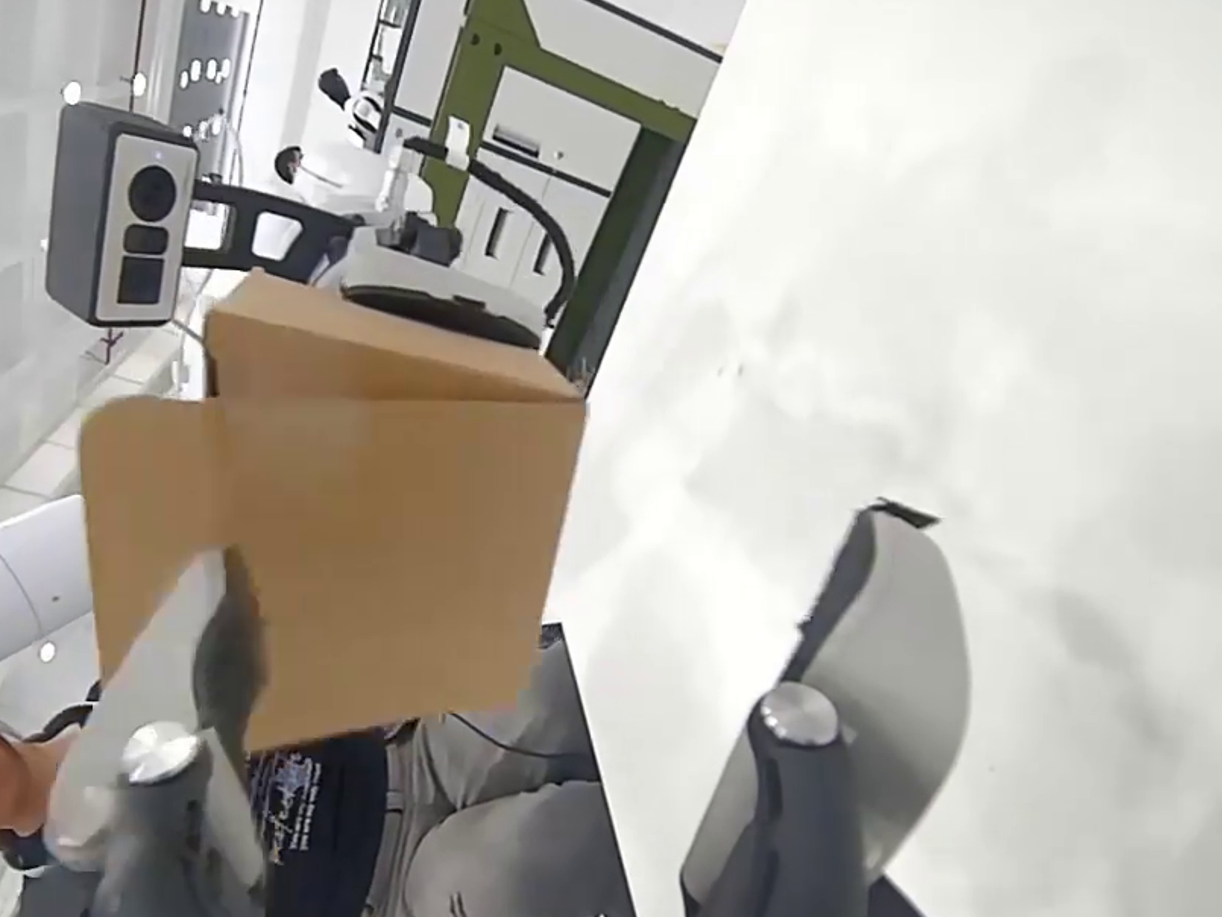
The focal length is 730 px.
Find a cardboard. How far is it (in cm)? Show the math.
Position in the image: (390, 469)
Edge pixels: (79, 461), (545, 593)
Size in the image = √((545 − 79)² + (593 − 461)²) = 484 px
True size ≈ 10.5 cm
Distance = focal length × true size / size in the image = 730 × 10.5 / 484 = 15.8 cm
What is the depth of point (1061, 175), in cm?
22.0
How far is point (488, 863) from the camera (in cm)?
75.6
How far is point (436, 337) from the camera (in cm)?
17.6
